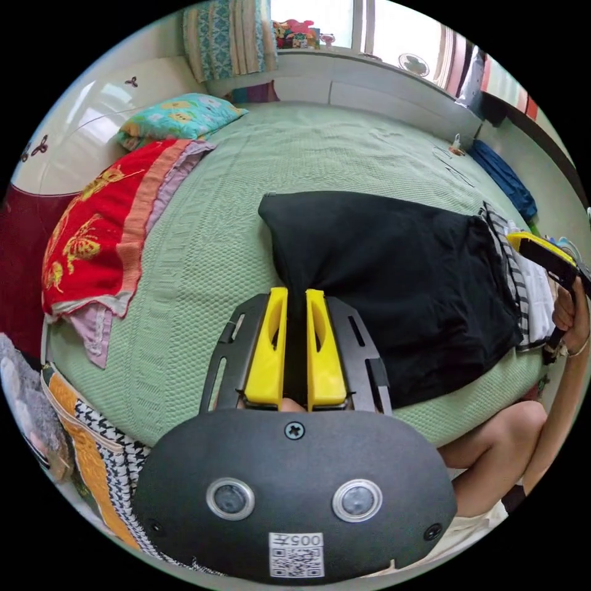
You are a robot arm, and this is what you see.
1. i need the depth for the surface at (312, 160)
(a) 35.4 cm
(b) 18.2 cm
a
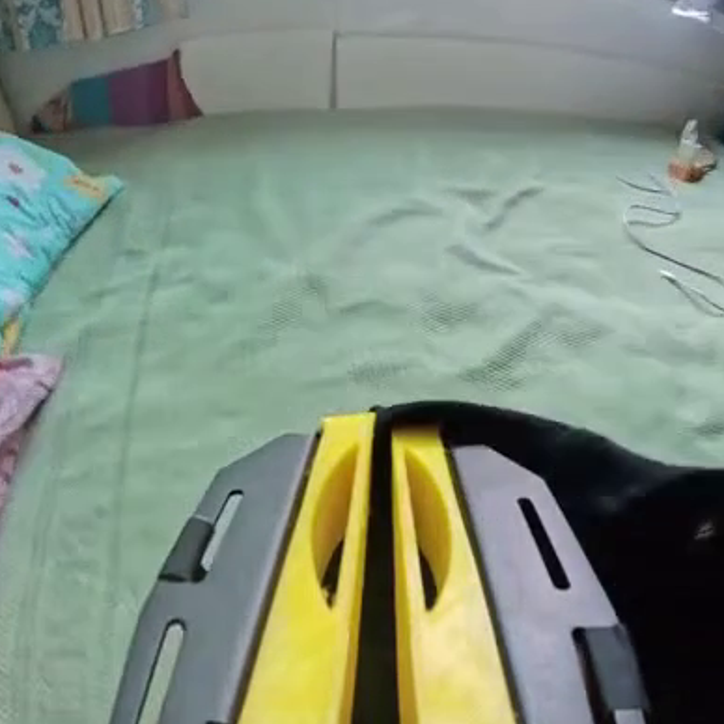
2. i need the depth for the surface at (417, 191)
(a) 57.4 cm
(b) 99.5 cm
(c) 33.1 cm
b
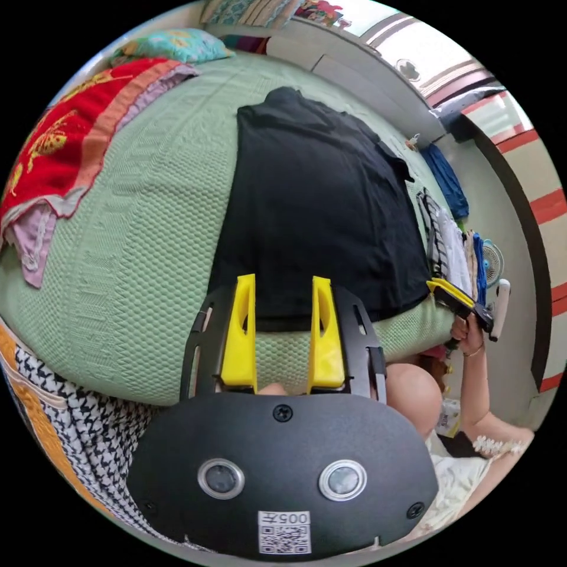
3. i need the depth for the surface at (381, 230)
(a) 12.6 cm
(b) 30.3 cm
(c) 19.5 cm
b
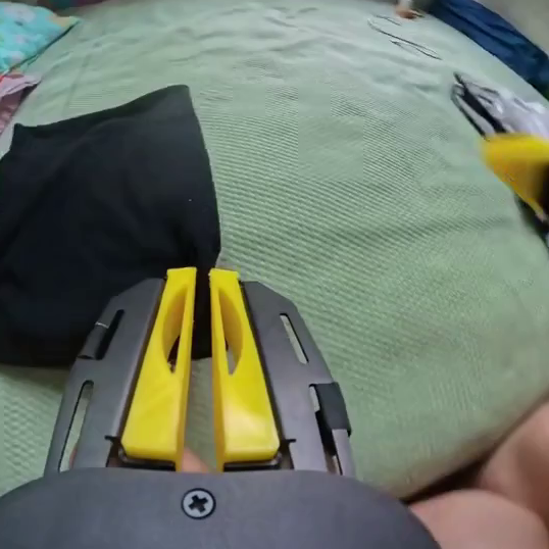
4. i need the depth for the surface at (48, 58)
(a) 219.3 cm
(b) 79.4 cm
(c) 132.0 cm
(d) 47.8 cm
d
